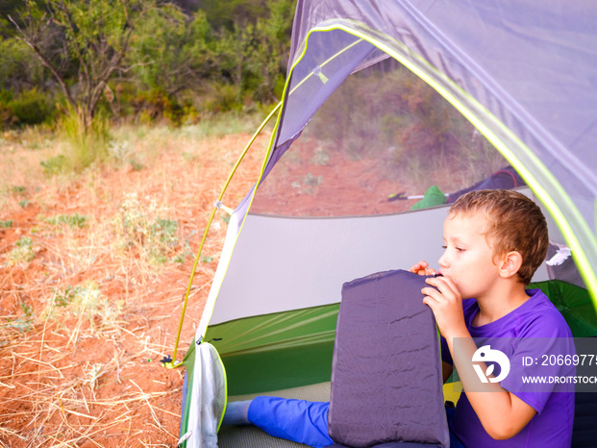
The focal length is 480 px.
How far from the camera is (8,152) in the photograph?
6939 mm

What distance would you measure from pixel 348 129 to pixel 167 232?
1734 mm

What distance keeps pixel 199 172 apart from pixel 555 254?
12.8 feet

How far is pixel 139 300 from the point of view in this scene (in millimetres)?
3111

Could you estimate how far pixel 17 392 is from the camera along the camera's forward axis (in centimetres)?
226

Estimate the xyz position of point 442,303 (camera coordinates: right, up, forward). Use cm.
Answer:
(36, -20, 119)

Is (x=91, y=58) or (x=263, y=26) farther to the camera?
(x=263, y=26)

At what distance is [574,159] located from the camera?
0.93 meters

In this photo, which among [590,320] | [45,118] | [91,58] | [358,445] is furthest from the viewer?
[45,118]

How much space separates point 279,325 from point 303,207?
28.5 inches

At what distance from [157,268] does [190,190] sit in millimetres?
1561

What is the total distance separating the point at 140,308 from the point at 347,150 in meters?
1.94

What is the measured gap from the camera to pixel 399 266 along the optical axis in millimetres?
2445

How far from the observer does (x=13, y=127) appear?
10.2m

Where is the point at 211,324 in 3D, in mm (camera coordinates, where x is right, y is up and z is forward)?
(-392, -455, 2160)

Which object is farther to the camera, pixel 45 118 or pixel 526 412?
pixel 45 118

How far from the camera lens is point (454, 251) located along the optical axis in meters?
1.24

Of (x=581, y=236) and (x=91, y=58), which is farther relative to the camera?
(x=91, y=58)

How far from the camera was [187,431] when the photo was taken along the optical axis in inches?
65.7

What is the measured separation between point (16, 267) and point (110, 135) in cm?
330

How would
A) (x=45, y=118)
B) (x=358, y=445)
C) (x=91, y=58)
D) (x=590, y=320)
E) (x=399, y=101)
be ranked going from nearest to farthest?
(x=358, y=445), (x=590, y=320), (x=399, y=101), (x=91, y=58), (x=45, y=118)

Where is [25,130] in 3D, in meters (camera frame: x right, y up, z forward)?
(-5.27, 1.81, 9.21)

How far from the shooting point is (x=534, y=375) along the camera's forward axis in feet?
3.43
